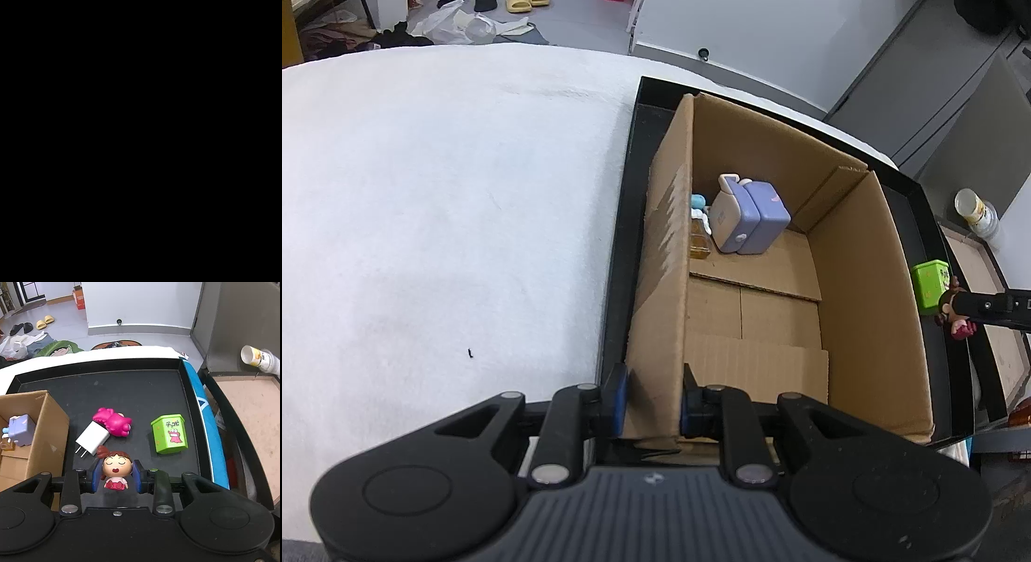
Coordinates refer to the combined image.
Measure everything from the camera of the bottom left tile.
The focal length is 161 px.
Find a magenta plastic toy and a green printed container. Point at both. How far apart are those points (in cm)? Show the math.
Magenta plastic toy: pixel (113, 422), depth: about 25.7 cm
Green printed container: pixel (170, 434), depth: about 22.5 cm
Difference in the image plane: about 8.6 cm
Depth difference = 25.7 - 22.5 = 3.2 cm
Straight-line distance = sqrt(difference in the image plane^2 + depth difference^2) = sqrt(8.6^2 + 3.2^2) = 9.2 cm
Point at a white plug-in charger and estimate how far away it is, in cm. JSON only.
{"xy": [92, 441], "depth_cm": 26.1}
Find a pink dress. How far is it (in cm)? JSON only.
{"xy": [115, 467], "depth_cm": 12.7}
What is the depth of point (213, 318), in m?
0.809
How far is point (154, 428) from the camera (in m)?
0.251
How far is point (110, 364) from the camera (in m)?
0.338
